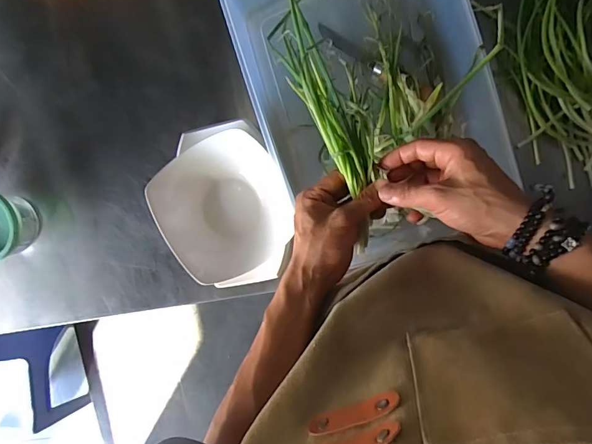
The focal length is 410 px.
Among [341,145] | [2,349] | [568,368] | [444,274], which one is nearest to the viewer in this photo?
[568,368]

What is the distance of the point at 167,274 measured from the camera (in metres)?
0.60

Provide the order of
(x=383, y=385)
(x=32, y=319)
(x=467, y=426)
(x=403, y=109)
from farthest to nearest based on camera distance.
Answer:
(x=32, y=319), (x=403, y=109), (x=383, y=385), (x=467, y=426)

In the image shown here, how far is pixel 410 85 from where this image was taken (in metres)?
0.52

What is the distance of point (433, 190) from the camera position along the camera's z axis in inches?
14.28

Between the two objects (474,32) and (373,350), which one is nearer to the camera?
(373,350)

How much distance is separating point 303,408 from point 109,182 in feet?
1.52

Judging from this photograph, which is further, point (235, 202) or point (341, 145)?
point (235, 202)

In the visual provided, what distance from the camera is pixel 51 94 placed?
0.62 m

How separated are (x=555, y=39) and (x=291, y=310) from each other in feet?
1.43

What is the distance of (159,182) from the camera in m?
0.52

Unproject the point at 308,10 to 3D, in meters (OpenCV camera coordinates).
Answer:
(0.016, -0.271, 0.545)

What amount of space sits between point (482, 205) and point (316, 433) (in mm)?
219

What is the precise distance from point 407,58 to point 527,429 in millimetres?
463

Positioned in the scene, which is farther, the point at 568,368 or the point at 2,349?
the point at 2,349

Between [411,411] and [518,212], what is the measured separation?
18.9 cm

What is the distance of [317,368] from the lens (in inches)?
11.86

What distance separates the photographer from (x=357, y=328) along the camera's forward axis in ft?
1.05

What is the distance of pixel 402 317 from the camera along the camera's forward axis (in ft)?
1.06

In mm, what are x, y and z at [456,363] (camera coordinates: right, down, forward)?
(103, 91, 262)

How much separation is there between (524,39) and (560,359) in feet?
1.37

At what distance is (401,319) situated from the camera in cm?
32.3

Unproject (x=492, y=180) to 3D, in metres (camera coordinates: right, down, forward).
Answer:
(0.161, -0.033, 0.345)
